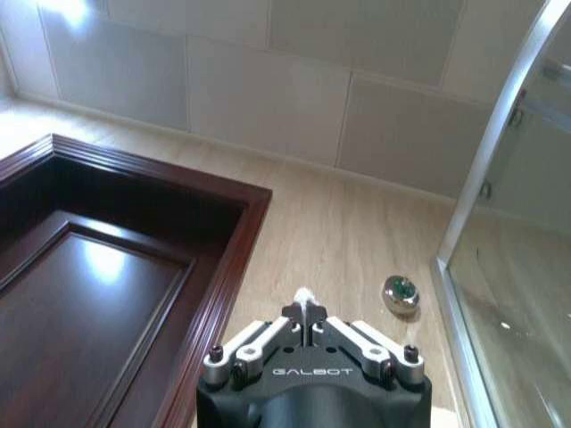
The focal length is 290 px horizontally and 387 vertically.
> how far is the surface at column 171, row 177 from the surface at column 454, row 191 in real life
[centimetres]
101.2
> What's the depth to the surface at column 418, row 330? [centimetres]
71.3
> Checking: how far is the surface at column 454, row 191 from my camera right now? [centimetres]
107.5
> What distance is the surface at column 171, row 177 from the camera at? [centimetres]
97.5
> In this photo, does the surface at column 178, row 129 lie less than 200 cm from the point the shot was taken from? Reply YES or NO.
YES
